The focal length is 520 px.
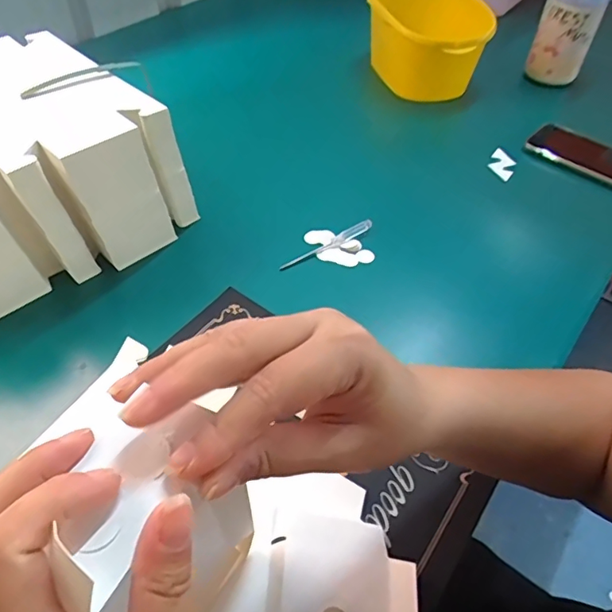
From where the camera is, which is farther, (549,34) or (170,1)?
(170,1)

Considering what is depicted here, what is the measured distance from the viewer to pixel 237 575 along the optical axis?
35.6cm

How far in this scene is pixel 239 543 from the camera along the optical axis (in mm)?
364

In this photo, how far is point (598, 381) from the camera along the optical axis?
14.57 inches

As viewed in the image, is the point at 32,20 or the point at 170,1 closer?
the point at 32,20

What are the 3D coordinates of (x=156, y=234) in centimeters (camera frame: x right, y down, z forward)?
(-15.9, -7.6, 54.3)

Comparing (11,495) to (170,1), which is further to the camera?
(170,1)

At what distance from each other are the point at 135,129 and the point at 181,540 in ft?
1.255

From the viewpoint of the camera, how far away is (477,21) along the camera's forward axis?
814 mm

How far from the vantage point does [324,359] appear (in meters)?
0.204

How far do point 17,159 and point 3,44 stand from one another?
0.245 m

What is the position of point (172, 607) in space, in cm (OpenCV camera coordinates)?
(-4.4, 9.8, 17.0)

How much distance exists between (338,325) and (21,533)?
13.2 cm

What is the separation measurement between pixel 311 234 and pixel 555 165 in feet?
1.181

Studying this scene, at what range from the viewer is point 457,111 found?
0.808m

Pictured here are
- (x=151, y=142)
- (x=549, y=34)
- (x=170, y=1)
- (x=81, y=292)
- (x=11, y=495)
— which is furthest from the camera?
(x=170, y=1)

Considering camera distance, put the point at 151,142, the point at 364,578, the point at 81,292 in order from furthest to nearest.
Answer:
the point at 81,292
the point at 151,142
the point at 364,578

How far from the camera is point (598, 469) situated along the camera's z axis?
0.346 m

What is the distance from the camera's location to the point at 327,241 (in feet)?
1.885

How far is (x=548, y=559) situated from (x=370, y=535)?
2.896 ft

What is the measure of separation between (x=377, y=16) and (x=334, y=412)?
78.4 centimetres

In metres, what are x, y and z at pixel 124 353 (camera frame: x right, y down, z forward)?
(-0.161, 0.042, 0.456)

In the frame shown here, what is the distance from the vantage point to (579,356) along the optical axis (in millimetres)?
1393
